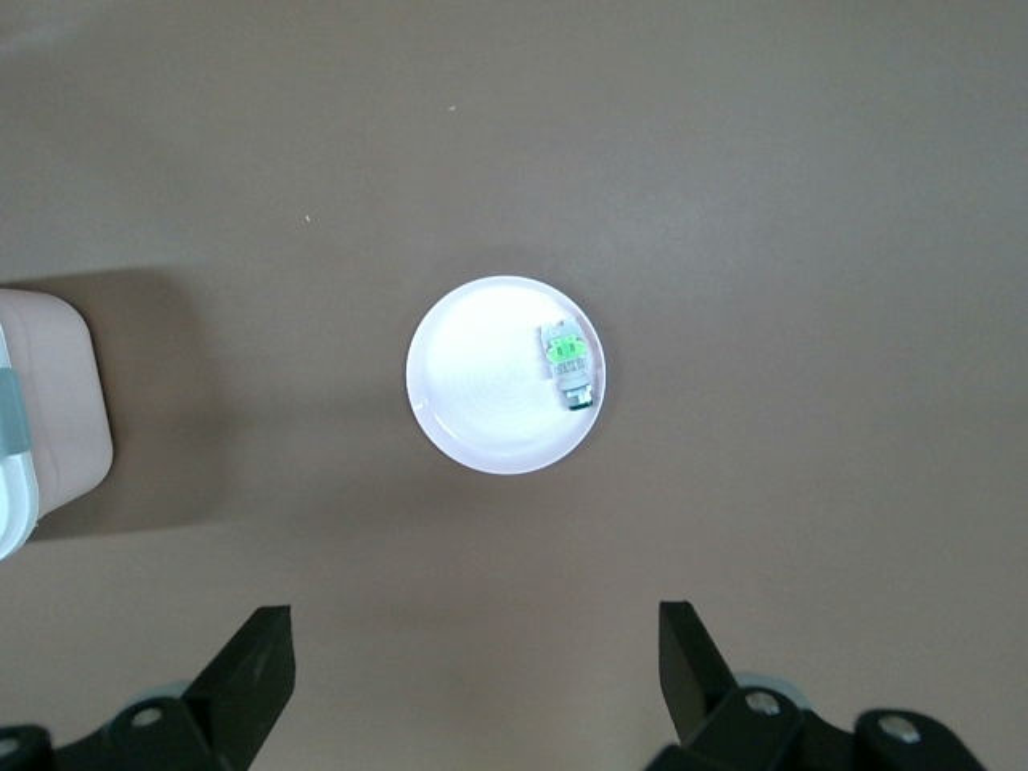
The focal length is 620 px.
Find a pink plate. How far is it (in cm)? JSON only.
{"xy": [482, 402], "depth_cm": 58.8}
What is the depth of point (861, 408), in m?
0.583
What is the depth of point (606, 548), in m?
0.611
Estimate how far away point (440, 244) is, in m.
0.576
